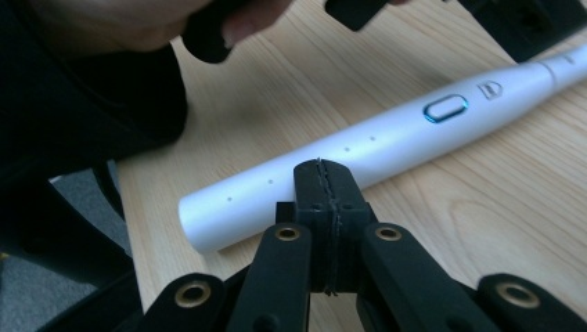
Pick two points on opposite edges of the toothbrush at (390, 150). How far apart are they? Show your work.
Real size ≈ 2.5 cm
Endpoints: (376, 116), (400, 172)
Apparent size = √((400 − 376)² + (172 − 116)²) = 61 px
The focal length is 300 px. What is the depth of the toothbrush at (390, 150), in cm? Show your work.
Depth = focal length × real size ÷ apparent size = 300 × 2.5 ÷ 61 = 12.3 cm
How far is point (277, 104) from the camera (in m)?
0.164
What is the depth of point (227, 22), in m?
0.113
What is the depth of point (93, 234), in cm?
31.2
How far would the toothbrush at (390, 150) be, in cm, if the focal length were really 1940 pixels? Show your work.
Depth = focal length × real size ÷ apparent size = 1940 × 2.5 ÷ 61 = 79.5 cm
